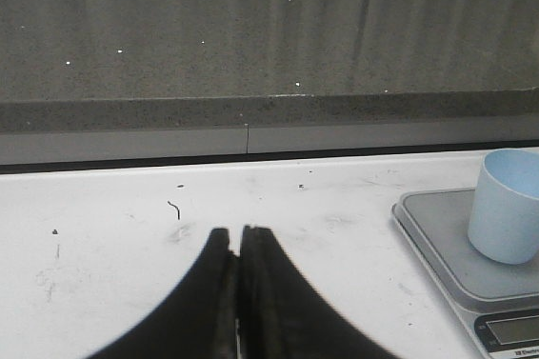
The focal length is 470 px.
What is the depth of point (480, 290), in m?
0.39
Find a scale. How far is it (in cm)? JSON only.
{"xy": [497, 299], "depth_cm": 38.6}
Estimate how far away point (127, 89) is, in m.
0.56
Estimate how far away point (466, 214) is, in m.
0.47
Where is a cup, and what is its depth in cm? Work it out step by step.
Location: (508, 223)
Edge pixels: (507, 149), (507, 263)
Span in the image = 263 - 149 = 114 px
Physical span ≈ 10.0 cm
Distance from the camera = focal length · physical span / span in the image = 470 · 10.0 / 114 = 41.2 cm
